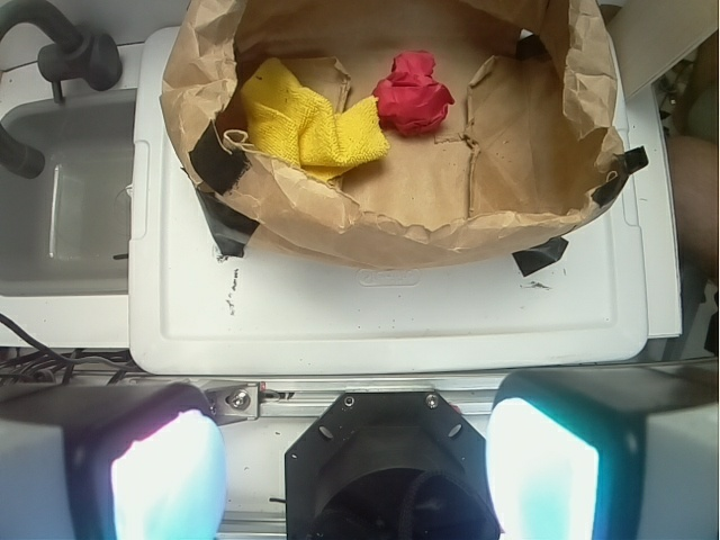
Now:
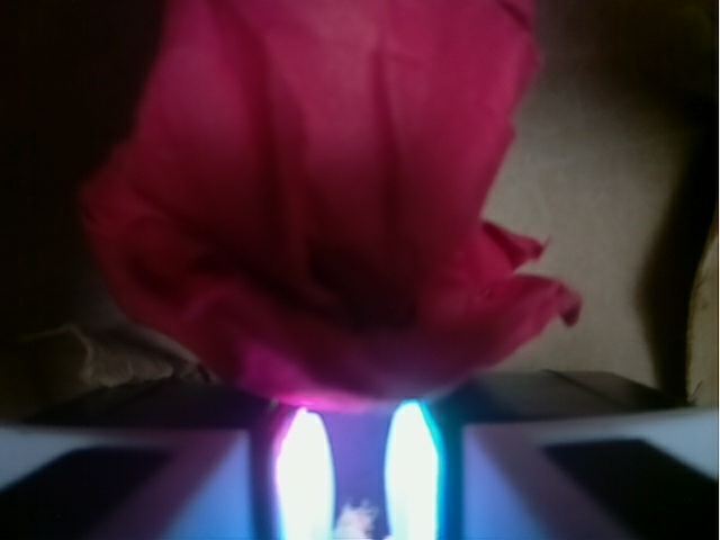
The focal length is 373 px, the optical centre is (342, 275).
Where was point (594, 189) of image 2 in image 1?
[458, 71]
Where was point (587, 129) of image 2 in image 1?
[460, 56]
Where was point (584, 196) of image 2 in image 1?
[455, 72]
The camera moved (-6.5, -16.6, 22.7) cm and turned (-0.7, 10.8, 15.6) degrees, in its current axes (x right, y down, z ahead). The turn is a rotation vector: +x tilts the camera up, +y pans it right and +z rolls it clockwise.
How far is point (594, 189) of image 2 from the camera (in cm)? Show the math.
In image 1: (458, 71)
Lens distortion: too large to triangulate
Estimated depth ≈ 7.9 cm
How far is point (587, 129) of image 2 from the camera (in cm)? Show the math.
In image 1: (460, 56)
Lens distortion: too large to triangulate
Estimated depth ≈ 7.8 cm
